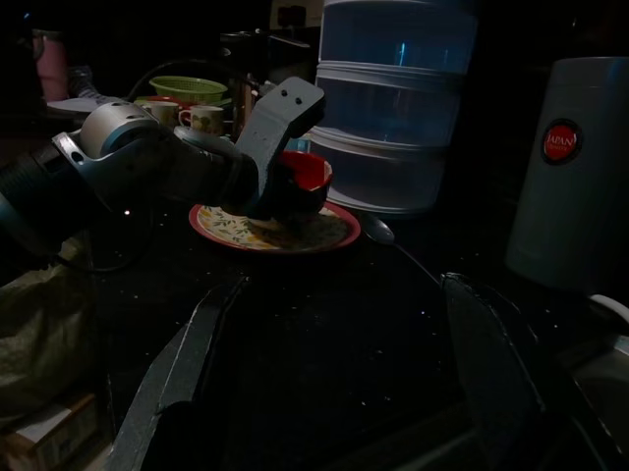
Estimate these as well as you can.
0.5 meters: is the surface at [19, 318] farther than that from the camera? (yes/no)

Yes.

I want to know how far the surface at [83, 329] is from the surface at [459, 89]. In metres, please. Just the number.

0.882

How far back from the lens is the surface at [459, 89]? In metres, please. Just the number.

0.571

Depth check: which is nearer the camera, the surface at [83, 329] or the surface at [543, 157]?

surface at [543, 157]

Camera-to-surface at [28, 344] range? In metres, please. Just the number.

0.774

